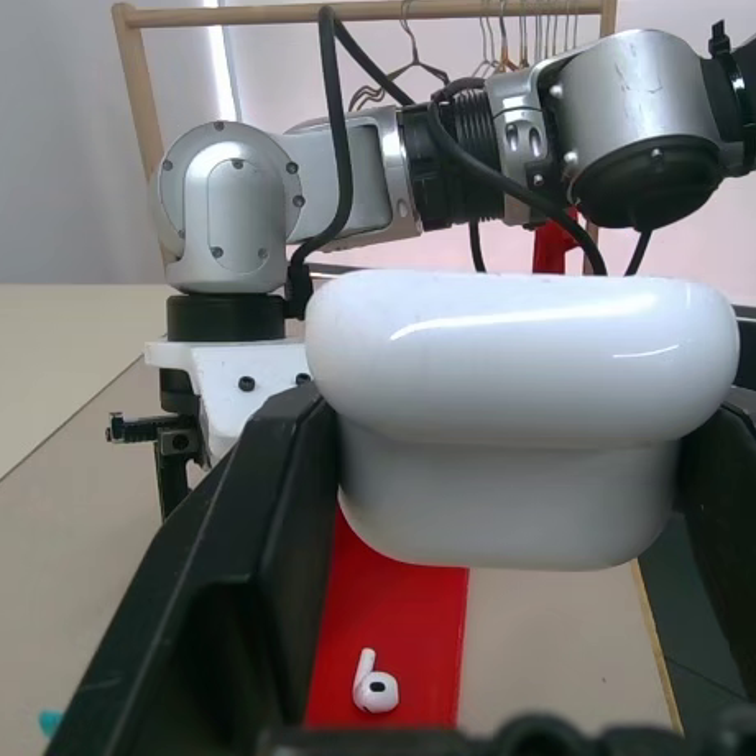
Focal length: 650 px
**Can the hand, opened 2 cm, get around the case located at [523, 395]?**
no

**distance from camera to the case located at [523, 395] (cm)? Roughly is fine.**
8 cm

